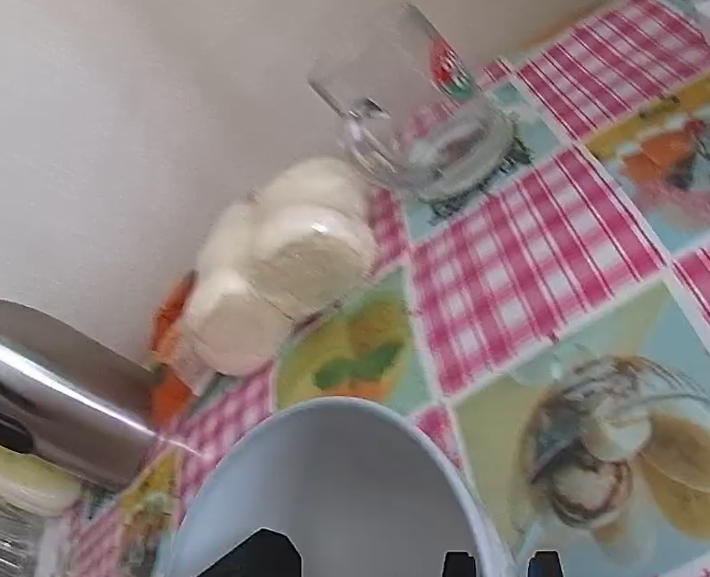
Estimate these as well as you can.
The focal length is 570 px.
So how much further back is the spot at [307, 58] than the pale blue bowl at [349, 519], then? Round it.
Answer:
0.34 m
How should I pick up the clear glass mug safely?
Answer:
Hold it firmly by its handle and lift it gently, since glass can break if it is knocked or dropped.
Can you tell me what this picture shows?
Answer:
A tilted, slightly blurry view of a table with a patterned pink checked covering, holding a pale bowl-like container, a clear glass mug, a bundle of whitish rounded items and a shiny metal object.
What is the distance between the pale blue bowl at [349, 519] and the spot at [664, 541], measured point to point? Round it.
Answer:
0.11 m
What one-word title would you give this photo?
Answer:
Tabletop
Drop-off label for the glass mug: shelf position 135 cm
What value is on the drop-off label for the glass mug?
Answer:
The label gives the shelf position as 135 cm.
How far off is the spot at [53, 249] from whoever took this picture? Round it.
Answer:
0.57 m
